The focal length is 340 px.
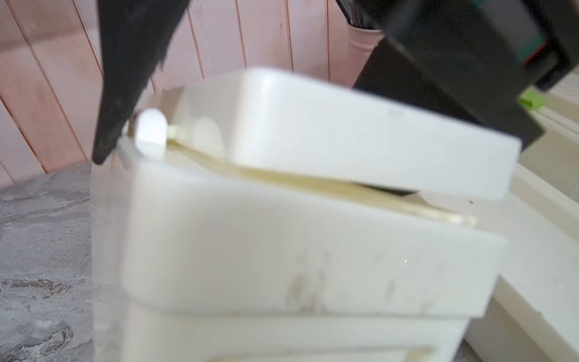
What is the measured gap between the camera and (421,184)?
0.230ft

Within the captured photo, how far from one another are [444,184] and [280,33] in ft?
1.755

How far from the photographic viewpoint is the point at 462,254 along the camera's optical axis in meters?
0.072

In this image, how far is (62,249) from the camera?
13.62 inches

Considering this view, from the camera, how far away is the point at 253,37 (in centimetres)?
54.8

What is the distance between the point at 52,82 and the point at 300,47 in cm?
37.0

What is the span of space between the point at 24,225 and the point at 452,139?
0.477m

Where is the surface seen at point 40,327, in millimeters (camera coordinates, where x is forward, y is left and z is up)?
(271, 224, -122)

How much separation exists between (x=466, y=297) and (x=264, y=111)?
5.6 cm

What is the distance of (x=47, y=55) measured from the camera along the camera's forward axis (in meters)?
0.446

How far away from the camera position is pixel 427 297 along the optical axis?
70 mm

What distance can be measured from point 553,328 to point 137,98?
0.605 feet

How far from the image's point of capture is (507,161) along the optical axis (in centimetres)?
7.7

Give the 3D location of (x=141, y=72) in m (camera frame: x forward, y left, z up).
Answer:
(0.076, 0.033, 0.022)

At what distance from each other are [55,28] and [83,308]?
1.147 ft

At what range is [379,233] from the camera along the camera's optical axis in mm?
63

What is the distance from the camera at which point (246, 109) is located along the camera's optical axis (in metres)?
0.053

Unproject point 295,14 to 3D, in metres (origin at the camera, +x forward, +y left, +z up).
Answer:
(0.559, -0.004, 0.230)
